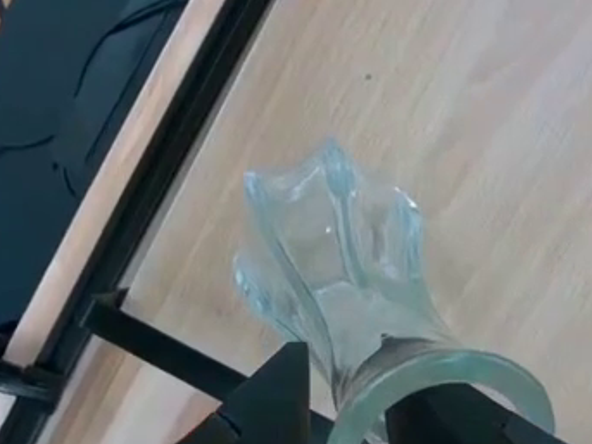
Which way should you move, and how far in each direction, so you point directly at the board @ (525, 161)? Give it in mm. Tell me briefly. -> Just 74 millimetres right and 22 millimetres up.
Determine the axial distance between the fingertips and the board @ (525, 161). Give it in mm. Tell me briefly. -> About 117 millimetres, forward only.
